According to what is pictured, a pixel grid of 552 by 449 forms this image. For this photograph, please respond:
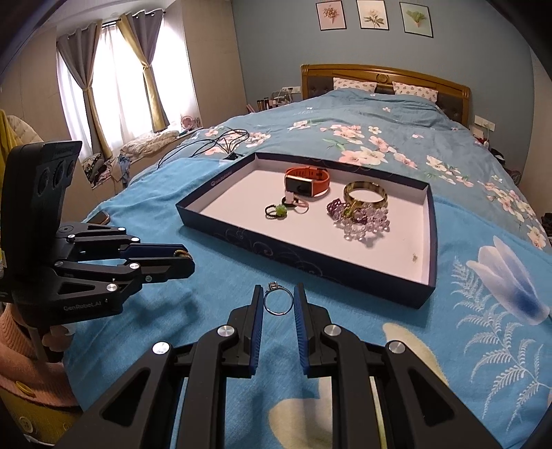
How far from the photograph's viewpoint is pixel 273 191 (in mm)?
306

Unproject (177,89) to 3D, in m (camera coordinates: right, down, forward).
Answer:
(-1.217, -1.815, 1.892)

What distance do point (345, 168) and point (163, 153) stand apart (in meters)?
2.21

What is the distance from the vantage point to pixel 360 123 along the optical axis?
78.1 centimetres

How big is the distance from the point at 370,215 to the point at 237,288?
0.17 meters

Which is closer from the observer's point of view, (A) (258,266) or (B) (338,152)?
(A) (258,266)

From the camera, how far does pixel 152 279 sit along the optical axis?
0.13 meters

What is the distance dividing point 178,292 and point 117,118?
100.47 inches

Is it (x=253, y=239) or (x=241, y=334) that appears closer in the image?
(x=241, y=334)

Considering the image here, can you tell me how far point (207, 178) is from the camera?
36.2cm

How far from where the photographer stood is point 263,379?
0.13 m

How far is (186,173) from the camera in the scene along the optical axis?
41.6cm

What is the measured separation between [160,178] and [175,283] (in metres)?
0.34

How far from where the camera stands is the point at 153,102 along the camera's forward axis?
1761mm

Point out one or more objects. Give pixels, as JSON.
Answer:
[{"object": "thin silver ring", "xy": [278, 301]}]

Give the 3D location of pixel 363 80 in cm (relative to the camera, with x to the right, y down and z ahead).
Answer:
(84.6, -154.3, 151.3)

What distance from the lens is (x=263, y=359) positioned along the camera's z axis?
0.14 m
